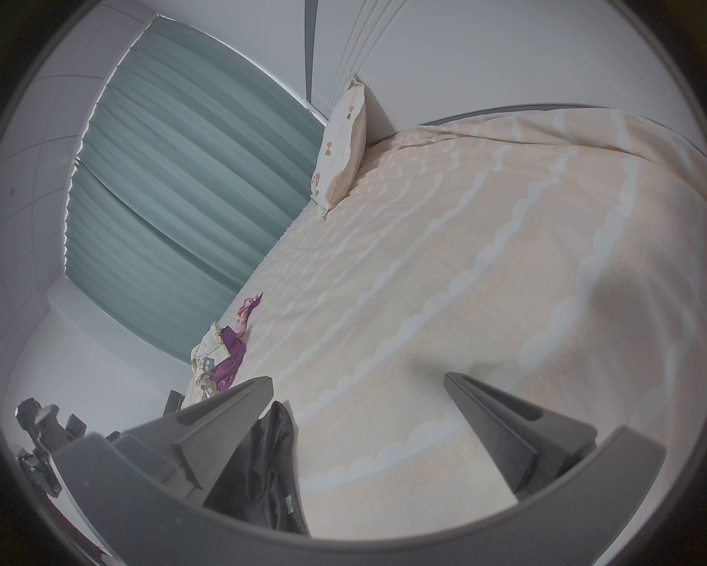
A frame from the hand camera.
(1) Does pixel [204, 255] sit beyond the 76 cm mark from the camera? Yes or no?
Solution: yes
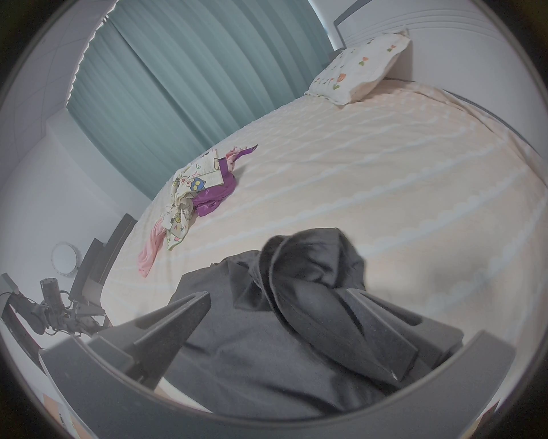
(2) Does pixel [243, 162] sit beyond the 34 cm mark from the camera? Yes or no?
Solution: yes
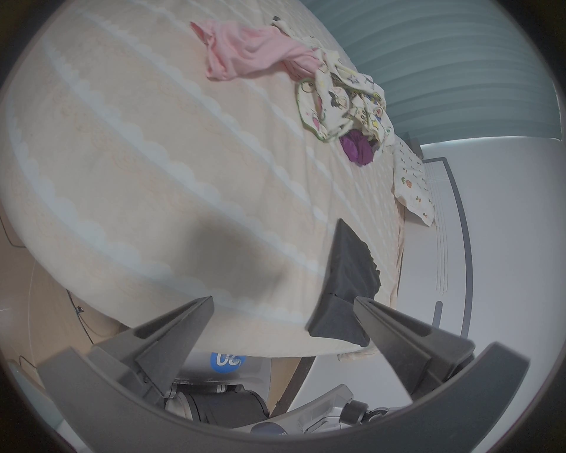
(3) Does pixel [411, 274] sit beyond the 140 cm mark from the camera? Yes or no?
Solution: no
